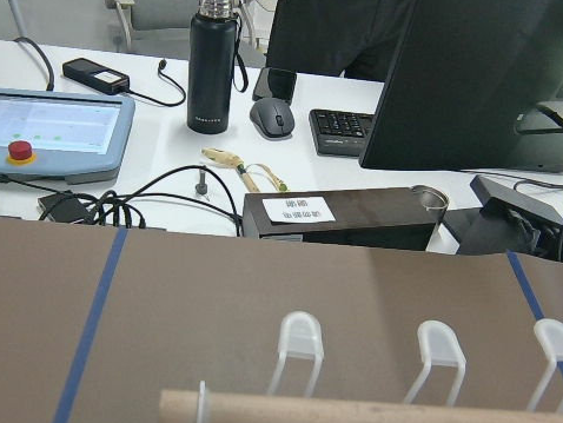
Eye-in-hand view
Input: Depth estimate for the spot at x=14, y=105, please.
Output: 844 mm
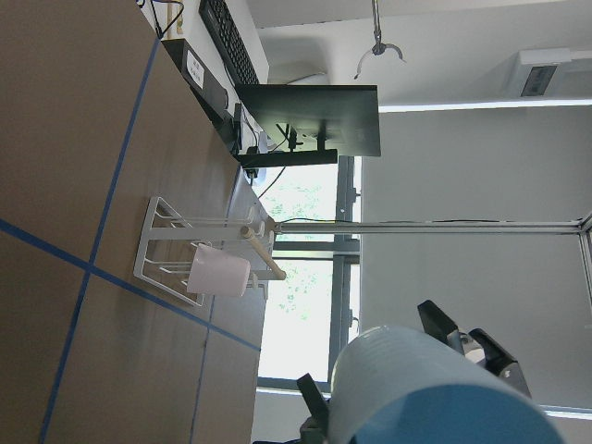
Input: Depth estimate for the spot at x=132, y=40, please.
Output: 638 mm
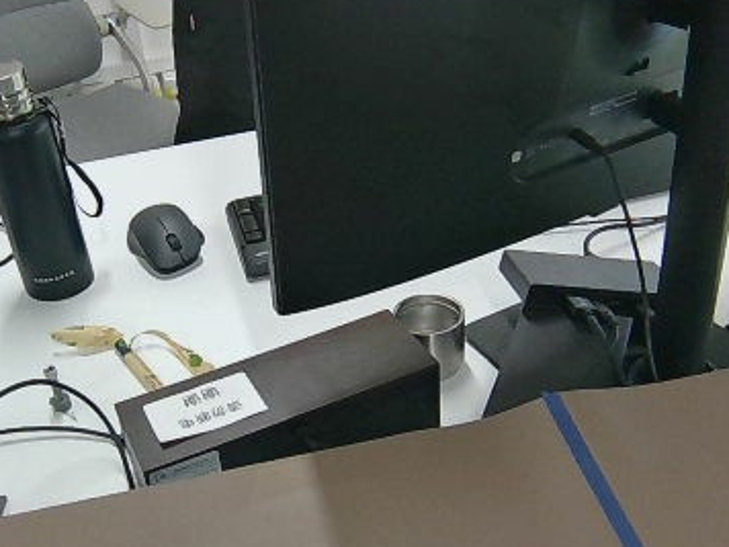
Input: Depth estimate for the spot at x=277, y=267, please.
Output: 613 mm
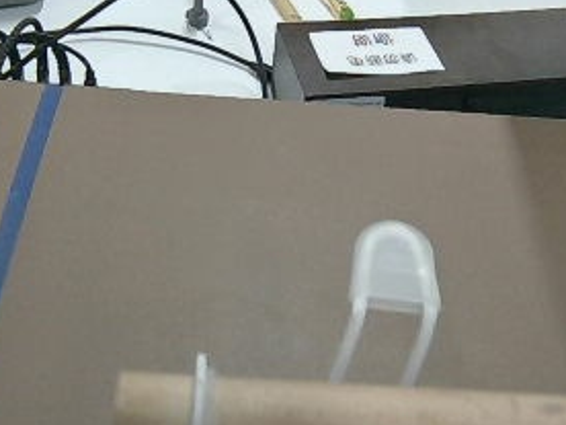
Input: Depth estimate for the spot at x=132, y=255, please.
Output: 425 mm
